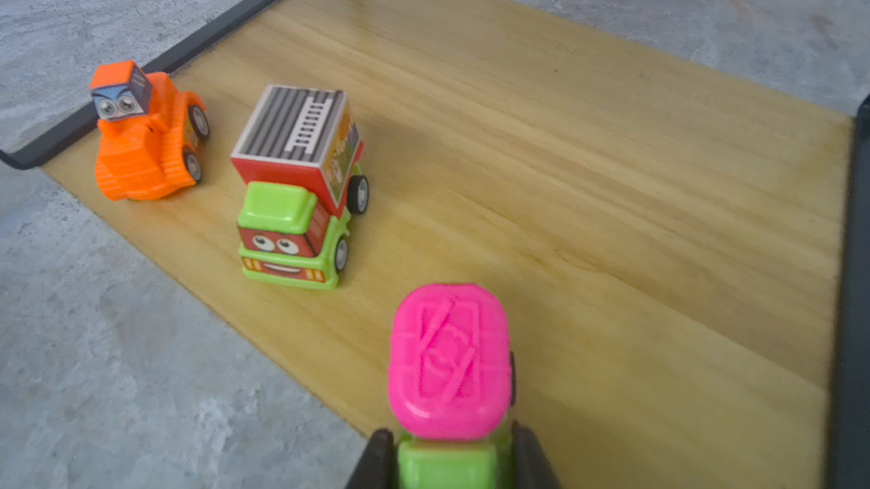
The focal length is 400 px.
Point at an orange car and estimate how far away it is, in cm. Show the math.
Pixel: (151, 116)
Opposite edges: (147, 73), (155, 198)
Span in pixels = √((155 − 147)² + (198 − 73)²) = 125 px
Actual span ≈ 4.3 cm
Depth = focal length × actual span ÷ span in pixels = 400 × 4.3 ÷ 125 = 13.8 cm
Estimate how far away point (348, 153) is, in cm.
12.9
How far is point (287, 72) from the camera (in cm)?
18.9
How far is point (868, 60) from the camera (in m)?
0.204
